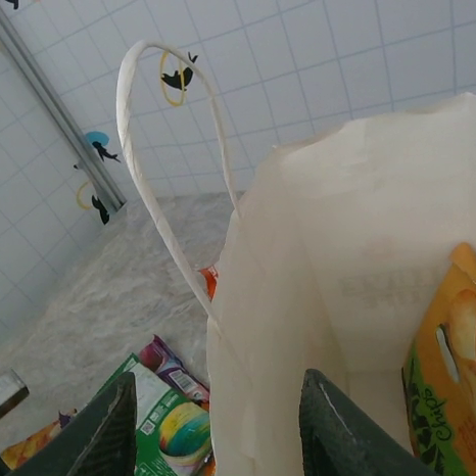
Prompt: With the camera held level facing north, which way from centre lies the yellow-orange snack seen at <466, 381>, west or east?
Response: East.

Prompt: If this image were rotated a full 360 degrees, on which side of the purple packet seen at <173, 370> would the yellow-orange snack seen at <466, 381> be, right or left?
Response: Right.

